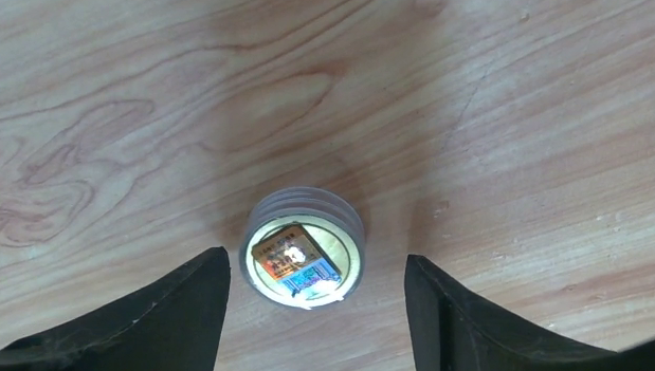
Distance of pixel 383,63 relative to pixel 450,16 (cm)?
approximately 2.1 cm
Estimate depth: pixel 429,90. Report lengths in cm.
approximately 12.7 cm
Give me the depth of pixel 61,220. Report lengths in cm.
approximately 15.2 cm
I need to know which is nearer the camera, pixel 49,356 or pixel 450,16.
pixel 49,356
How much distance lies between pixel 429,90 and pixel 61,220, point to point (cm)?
approximately 12.6 cm
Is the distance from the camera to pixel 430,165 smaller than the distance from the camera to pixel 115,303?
no
